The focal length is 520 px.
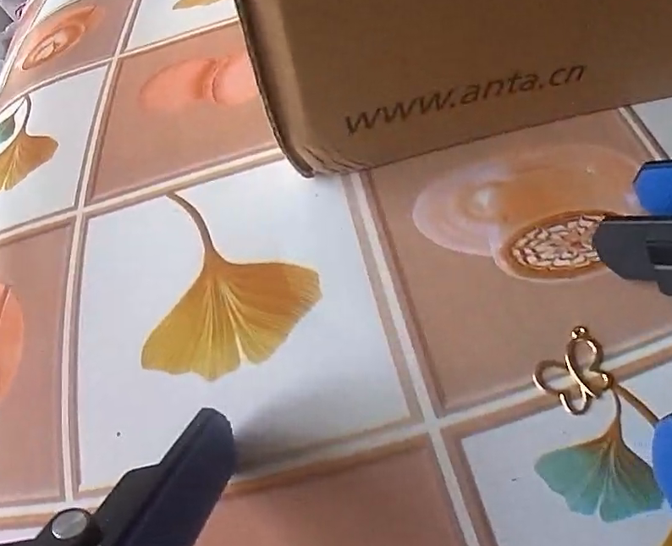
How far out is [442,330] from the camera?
0.407 feet

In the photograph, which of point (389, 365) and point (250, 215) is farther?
point (250, 215)

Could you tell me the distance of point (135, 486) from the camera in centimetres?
8.3

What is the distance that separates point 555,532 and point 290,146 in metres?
0.12

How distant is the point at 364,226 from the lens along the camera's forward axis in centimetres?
14.4

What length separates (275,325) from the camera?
0.13 m

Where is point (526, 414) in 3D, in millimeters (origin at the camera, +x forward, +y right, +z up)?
(109, 42, -32)

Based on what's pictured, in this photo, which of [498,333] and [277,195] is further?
[277,195]

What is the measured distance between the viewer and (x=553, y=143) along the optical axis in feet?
0.49

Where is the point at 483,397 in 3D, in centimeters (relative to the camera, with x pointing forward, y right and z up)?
(11.3, 3.3, -2.9)

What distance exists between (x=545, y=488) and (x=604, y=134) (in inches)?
4.48

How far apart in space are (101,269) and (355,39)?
0.330 feet

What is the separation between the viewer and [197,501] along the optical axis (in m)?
0.09

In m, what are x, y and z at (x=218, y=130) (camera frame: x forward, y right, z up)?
(0.176, -0.042, 0.049)

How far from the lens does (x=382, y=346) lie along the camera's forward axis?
125 mm

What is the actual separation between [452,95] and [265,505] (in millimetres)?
115

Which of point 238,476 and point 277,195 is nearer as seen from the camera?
point 238,476

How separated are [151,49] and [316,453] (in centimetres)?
19.4

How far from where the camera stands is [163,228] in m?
0.16

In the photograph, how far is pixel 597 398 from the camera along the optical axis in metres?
0.11

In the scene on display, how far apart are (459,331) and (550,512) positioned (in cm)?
4.8
